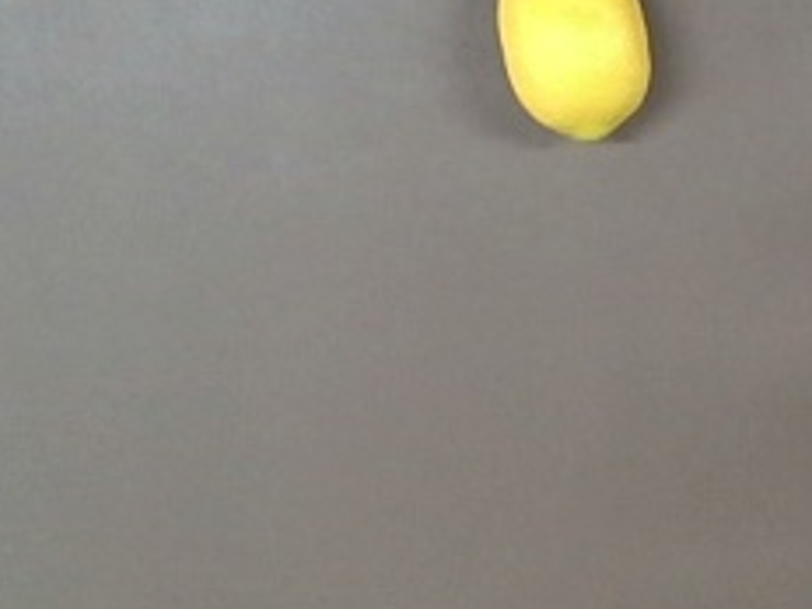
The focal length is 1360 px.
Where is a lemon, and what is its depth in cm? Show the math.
Pixel: (575, 36)
Endpoints: (502, 33), (645, 33)
Size in pixels = 645 - 502 = 143 px
True size ≈ 6.0 cm
Depth = focal length · true size / size in pixels = 1360 · 6.0 / 143 = 57.1 cm
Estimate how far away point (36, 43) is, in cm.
62.1
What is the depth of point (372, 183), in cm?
62.9
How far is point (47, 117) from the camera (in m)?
0.627
